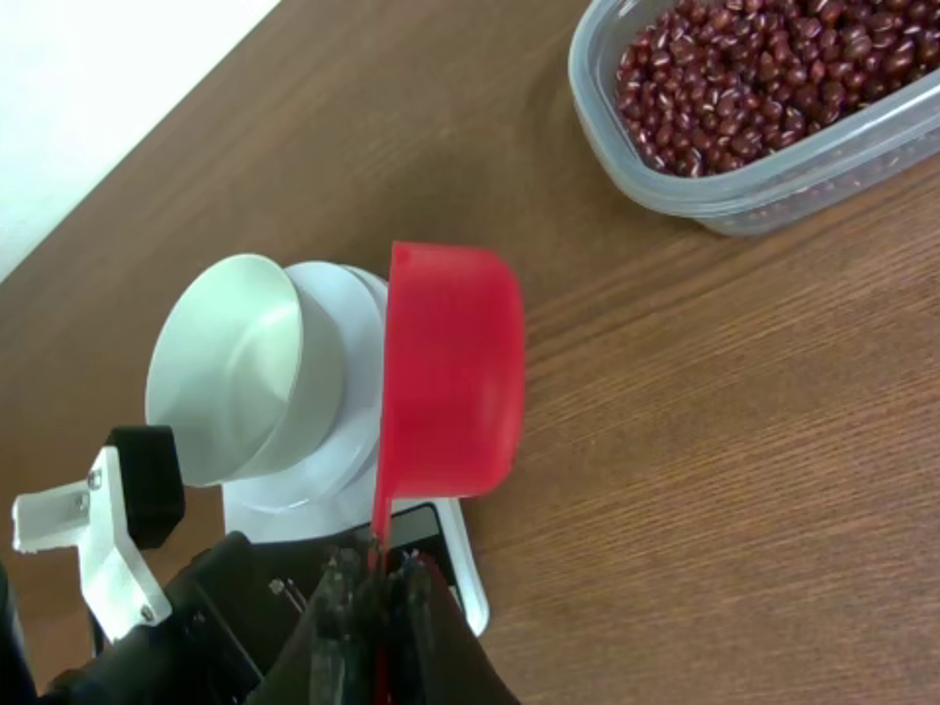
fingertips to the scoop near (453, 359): 35mm
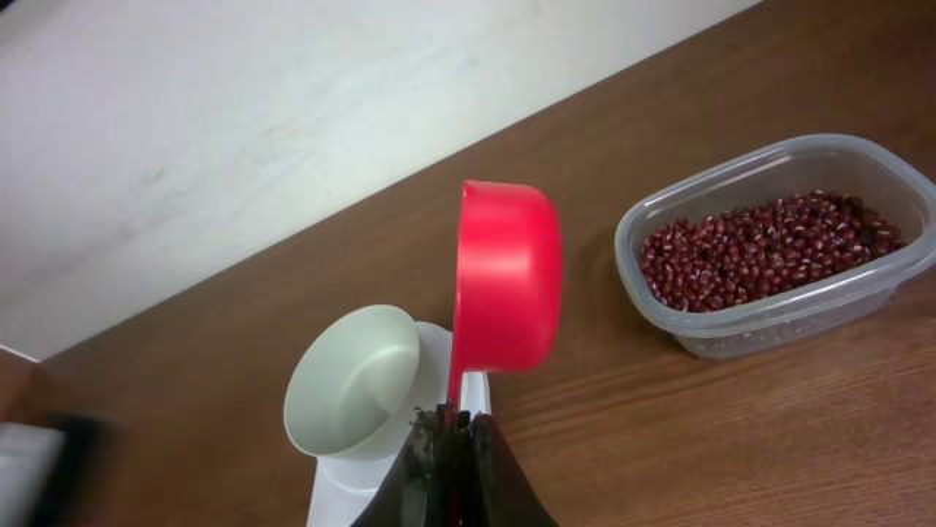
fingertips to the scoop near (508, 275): 34mm
